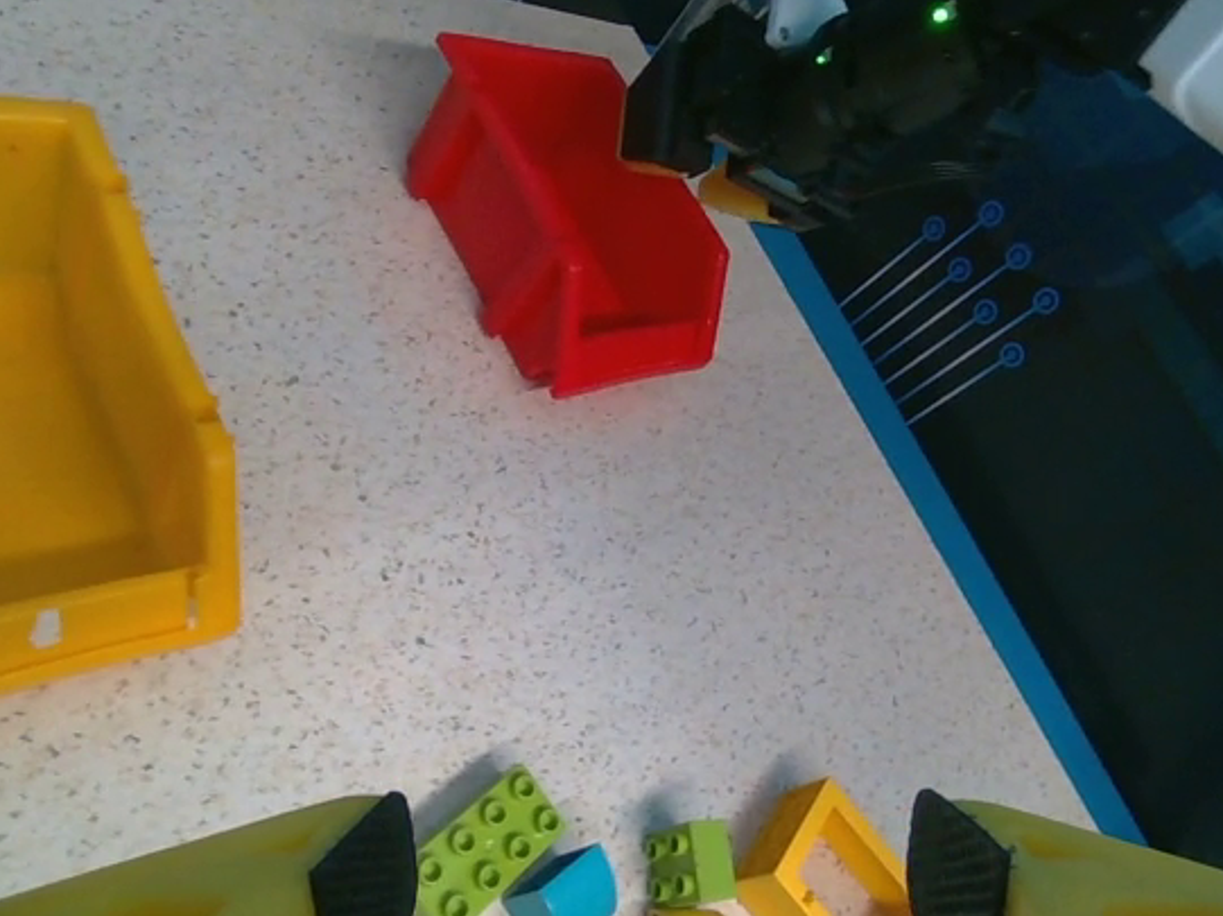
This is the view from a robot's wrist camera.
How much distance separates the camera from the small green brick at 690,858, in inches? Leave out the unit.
14.1
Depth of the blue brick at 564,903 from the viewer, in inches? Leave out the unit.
12.6
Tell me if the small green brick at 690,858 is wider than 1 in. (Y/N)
Y.
